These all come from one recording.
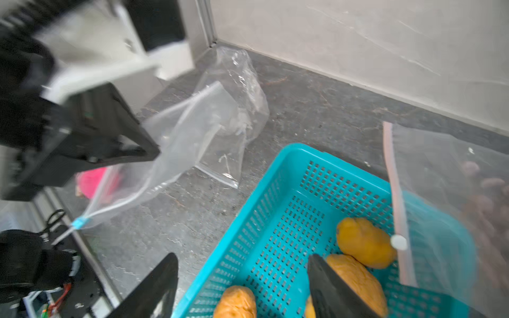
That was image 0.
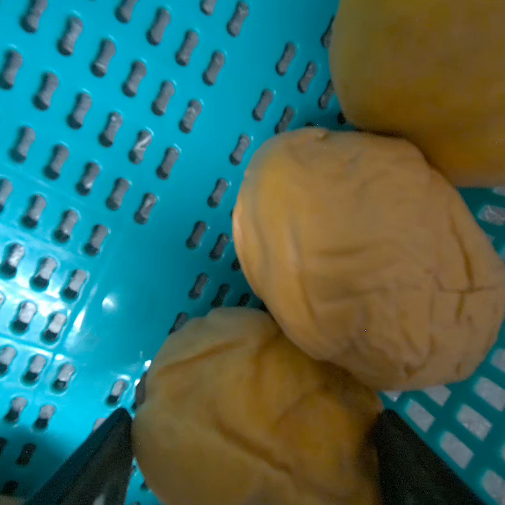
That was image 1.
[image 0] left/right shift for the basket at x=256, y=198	right 1.5 centimetres
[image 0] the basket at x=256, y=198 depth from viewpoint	27.7 centimetres
